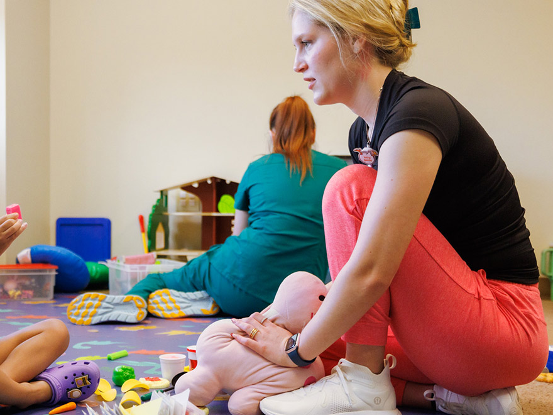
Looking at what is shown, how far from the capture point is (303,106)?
2.39m

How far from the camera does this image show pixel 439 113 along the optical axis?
3.52 feet

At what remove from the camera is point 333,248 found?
117 centimetres

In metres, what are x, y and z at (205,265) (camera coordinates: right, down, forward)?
(-0.28, 0.23, 2.56)

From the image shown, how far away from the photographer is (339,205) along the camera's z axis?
3.81ft

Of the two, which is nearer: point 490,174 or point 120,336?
point 490,174

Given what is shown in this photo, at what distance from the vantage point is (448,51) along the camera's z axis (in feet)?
11.7

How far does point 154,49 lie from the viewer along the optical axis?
3758mm

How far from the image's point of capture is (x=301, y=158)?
7.91ft

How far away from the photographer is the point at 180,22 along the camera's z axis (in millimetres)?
3742

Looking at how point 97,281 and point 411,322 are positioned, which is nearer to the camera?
point 411,322

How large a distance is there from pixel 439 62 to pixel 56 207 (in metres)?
2.30

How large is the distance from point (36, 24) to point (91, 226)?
1.22m

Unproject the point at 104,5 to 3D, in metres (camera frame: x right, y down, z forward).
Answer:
(-1.02, -1.20, 3.80)

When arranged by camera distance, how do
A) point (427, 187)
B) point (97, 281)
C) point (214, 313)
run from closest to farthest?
point (427, 187) < point (214, 313) < point (97, 281)

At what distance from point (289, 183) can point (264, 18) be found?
1596 millimetres

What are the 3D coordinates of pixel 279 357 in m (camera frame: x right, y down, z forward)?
(0.00, 0.27, 1.21)

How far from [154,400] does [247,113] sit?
2667 mm

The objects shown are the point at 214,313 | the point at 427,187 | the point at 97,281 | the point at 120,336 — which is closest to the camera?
the point at 427,187

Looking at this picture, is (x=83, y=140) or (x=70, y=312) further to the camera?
(x=83, y=140)

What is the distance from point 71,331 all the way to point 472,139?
149 centimetres

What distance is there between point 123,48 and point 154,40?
0.19 m

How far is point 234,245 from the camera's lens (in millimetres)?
2455
